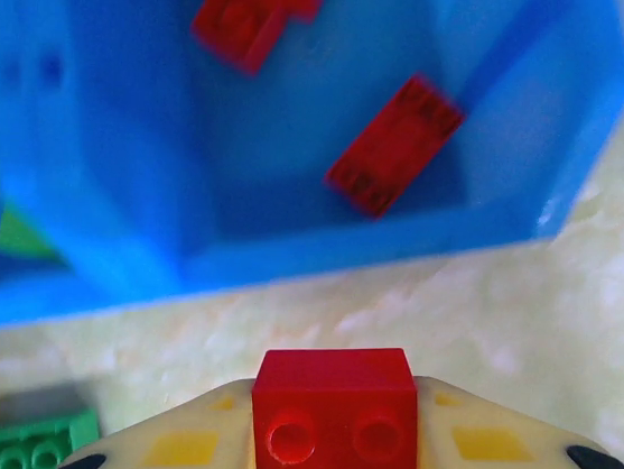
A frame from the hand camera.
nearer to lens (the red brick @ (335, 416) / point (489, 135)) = red brick @ (335, 416)
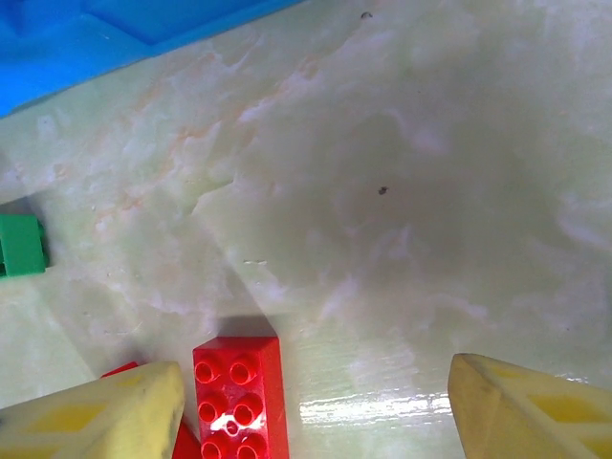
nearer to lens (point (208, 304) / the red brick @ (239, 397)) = red brick @ (239, 397)
